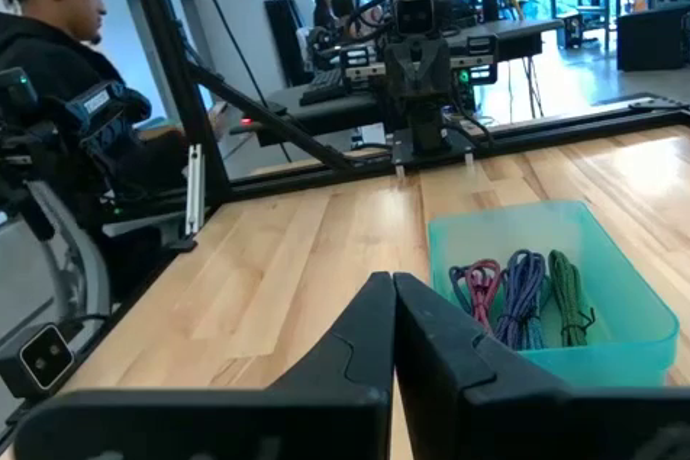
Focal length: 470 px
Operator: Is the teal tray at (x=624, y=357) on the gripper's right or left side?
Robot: right
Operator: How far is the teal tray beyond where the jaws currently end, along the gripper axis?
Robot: around 95 millimetres
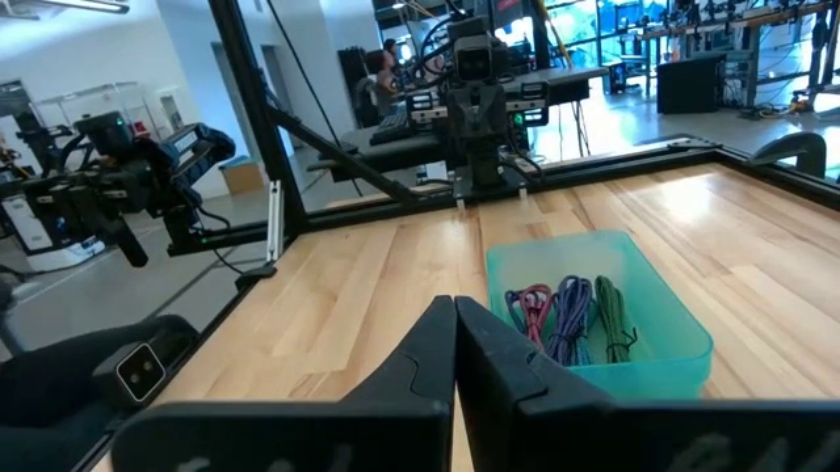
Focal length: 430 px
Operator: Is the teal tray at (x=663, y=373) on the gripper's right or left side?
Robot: right
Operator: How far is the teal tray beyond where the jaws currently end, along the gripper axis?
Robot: around 95 millimetres
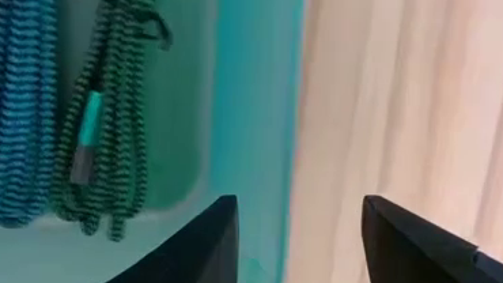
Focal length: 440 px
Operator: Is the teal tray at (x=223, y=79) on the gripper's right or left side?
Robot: left
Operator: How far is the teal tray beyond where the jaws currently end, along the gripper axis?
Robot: around 55 millimetres
